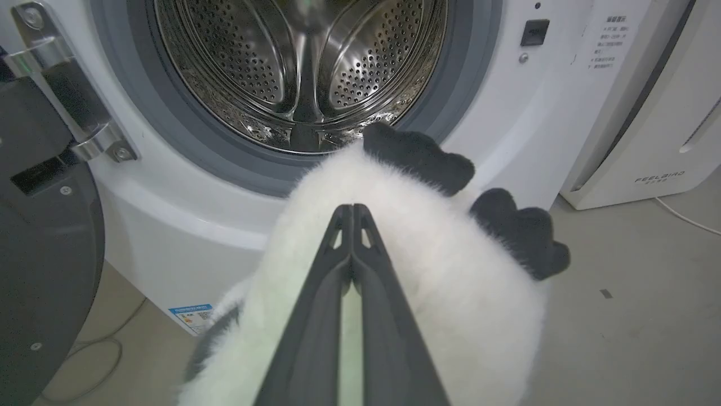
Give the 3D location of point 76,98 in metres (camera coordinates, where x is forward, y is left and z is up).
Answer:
(0.234, 0.248, 0.086)

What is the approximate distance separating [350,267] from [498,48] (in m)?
0.276

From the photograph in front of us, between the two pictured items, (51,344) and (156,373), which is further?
(156,373)

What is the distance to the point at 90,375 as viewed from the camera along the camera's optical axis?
1.651 feet

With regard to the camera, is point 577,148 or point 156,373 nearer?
point 577,148

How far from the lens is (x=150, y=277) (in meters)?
0.382

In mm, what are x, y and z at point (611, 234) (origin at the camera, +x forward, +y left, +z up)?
(661, -631, -97)

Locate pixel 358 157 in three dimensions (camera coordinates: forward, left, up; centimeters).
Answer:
(13.5, -0.1, 1.9)

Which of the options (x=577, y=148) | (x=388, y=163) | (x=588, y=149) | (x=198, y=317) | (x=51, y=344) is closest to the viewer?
(x=388, y=163)

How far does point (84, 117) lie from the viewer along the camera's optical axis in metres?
0.245

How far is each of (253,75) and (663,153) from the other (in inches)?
35.57

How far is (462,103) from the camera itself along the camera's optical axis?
289 mm

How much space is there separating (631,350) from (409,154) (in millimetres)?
655

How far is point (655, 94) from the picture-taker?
0.487 metres

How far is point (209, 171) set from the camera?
0.304 meters

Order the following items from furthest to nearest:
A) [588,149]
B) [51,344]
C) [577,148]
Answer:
[588,149], [577,148], [51,344]

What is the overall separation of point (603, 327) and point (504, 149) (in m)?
0.464

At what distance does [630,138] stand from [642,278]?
0.305 m

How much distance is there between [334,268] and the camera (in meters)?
0.078

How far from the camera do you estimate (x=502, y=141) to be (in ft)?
1.064

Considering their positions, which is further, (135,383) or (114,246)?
(135,383)

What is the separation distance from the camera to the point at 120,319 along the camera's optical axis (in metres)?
0.587

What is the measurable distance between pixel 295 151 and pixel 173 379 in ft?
1.578
